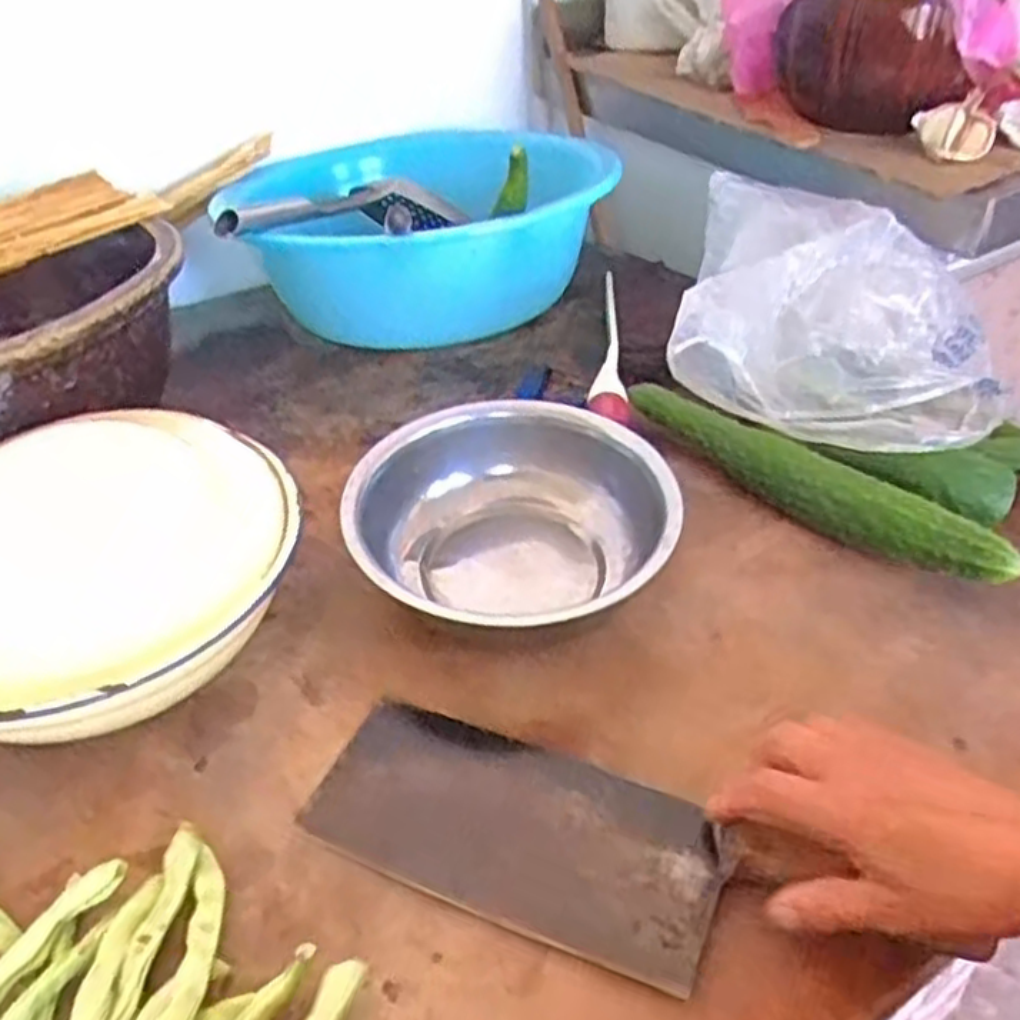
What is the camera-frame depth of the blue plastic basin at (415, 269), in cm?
99.0
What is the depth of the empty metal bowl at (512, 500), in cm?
60.5
